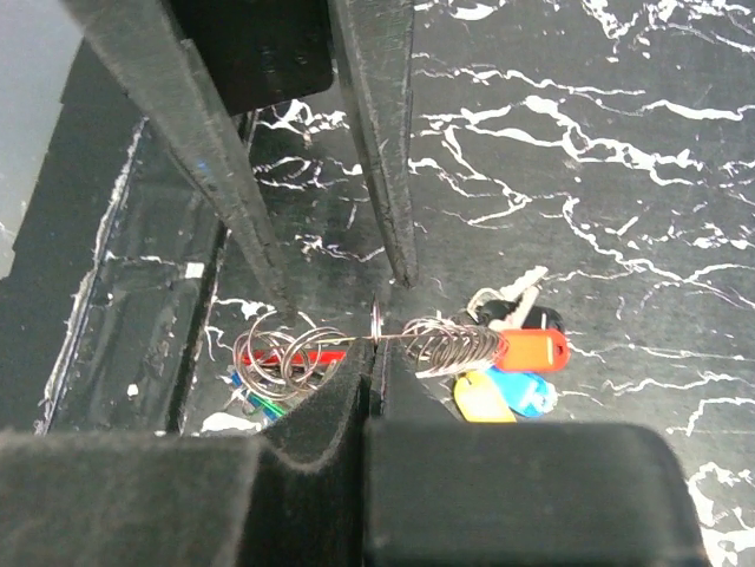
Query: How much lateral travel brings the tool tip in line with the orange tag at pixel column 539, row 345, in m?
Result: Best guess: 0.073 m right.
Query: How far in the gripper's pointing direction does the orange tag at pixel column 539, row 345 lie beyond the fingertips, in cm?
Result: Still 5.2 cm.
